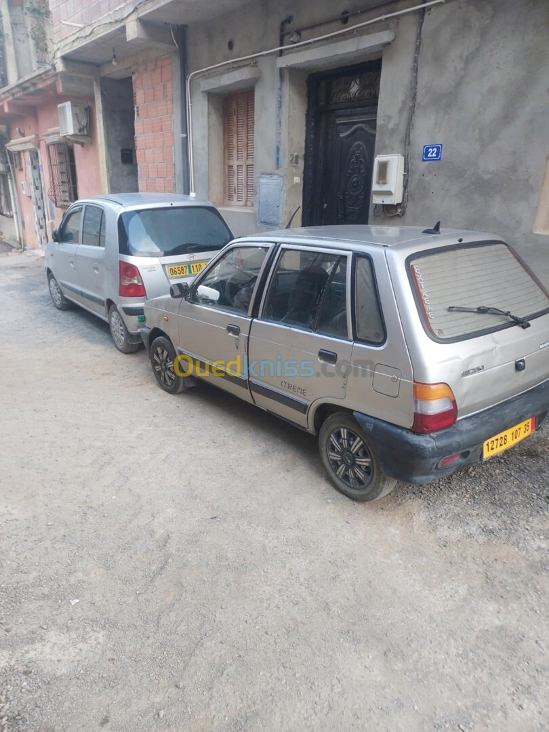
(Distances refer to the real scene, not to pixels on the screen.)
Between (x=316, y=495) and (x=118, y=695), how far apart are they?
1636mm

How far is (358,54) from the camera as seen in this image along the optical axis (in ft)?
19.5

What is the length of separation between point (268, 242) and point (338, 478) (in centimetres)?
173

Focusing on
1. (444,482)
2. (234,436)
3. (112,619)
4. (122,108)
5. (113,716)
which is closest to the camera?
(113,716)

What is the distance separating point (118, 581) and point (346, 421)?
5.11 feet

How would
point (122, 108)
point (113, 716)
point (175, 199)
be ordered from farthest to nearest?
point (122, 108), point (175, 199), point (113, 716)

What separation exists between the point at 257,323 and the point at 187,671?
2200mm

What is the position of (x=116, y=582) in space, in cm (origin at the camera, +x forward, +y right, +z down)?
(260, -82, 112)

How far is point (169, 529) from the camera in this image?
118 inches

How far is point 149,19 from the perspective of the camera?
26.5 ft

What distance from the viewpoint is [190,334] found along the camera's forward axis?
4355mm

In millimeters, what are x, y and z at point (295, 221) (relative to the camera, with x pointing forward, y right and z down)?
(7543, 310, -2170)

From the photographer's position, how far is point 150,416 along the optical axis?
448 cm

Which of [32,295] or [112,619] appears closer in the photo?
[112,619]

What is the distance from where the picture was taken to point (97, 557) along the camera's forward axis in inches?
109

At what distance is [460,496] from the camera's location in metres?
3.24

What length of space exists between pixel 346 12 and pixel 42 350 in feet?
18.0

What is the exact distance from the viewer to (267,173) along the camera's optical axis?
744 centimetres

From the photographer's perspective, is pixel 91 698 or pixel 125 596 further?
pixel 125 596

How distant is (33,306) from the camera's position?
8508 millimetres

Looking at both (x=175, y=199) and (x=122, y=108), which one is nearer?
(x=175, y=199)

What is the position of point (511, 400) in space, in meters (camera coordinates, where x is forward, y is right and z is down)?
(3.01, 1.42, 0.21)

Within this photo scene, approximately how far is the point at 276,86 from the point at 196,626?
6964 millimetres
